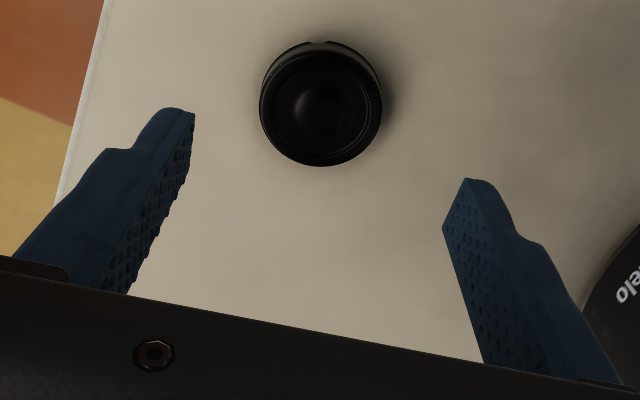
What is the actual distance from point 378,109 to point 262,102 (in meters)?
0.045

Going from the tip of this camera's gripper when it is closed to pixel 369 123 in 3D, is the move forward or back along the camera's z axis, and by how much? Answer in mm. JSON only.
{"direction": "forward", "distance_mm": 47}

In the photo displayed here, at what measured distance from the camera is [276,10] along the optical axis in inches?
7.47

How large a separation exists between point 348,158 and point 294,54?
47 mm

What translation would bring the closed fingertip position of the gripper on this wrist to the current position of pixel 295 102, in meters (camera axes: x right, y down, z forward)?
(-0.011, -0.030, 0.044)

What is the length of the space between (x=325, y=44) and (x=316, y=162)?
47 millimetres

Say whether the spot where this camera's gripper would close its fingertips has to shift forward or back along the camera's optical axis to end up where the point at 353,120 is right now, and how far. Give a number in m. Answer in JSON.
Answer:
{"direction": "forward", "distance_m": 0.048}

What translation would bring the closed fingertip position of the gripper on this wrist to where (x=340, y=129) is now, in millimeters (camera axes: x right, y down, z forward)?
(6, -20, 50)

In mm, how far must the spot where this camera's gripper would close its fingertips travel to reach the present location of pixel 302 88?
55

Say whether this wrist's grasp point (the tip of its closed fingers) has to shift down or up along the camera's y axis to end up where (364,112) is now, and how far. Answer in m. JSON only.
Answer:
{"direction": "up", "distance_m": 0.027}

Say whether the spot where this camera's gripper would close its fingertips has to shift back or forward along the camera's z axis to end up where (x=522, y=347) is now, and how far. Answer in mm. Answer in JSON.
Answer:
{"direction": "back", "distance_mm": 52}

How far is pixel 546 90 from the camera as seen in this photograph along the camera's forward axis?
20.4 cm

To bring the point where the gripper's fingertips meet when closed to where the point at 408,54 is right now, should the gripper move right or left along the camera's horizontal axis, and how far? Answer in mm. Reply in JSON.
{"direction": "right", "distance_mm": 33}

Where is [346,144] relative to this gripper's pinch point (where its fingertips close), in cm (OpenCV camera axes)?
(0.9, -1.5, 5.3)

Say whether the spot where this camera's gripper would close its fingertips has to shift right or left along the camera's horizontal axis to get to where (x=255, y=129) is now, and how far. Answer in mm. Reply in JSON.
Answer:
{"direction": "left", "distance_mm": 30}

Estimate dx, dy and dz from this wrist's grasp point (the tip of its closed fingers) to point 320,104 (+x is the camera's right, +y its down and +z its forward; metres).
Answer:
(-0.002, -0.029, 0.044)

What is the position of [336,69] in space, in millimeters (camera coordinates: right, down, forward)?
(6, -49, 189)

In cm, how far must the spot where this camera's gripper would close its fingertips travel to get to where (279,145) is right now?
5.8

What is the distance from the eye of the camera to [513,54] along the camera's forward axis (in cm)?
19.7

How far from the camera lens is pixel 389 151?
22.0cm
